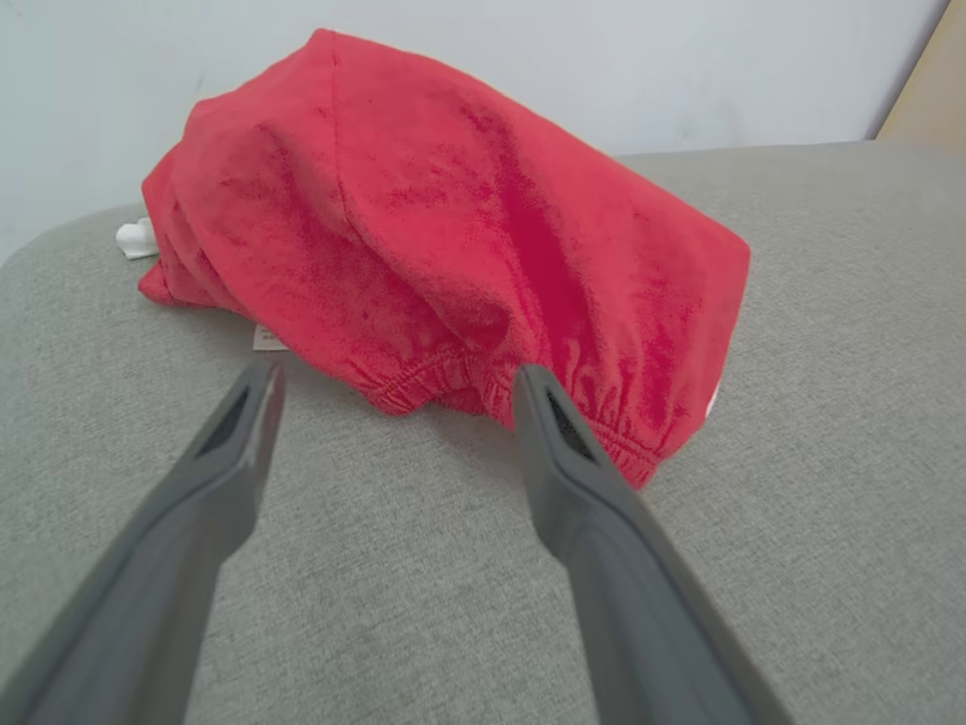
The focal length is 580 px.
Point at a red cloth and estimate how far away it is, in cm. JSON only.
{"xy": [387, 213], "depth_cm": 17.9}
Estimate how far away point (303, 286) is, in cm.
20.8
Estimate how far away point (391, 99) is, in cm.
18.4
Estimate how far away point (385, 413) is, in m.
0.23
